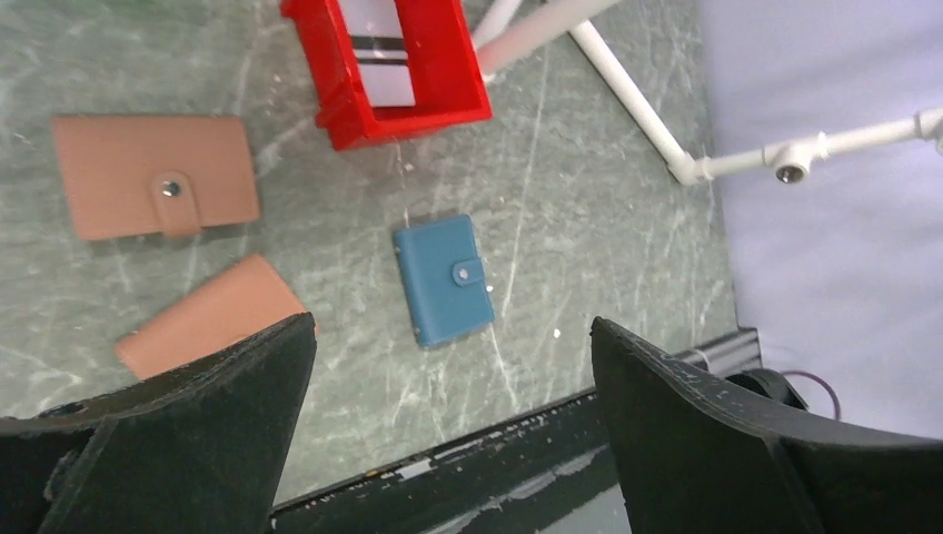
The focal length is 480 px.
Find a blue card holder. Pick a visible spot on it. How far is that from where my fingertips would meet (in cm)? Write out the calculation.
Where the fingertips would meet: pixel (450, 326), depth ≈ 14.9 cm
Blue card holder: pixel (437, 250), depth ≈ 42.2 cm
Forward = object depth - fingertip depth = 42.2 - 14.9 = 27.3 cm
Right of the fingertips ≈ -2.3 cm
Down from the fingertips ≈ -3.4 cm
Distance = sqrt(forward^2 + right^2 + down^2) = sqrt(27.3^2 + (-2.3)^2 + (-3.4)^2) = 27.6 cm
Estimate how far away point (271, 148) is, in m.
0.37
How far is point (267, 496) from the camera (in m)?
0.12
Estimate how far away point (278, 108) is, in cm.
37.0
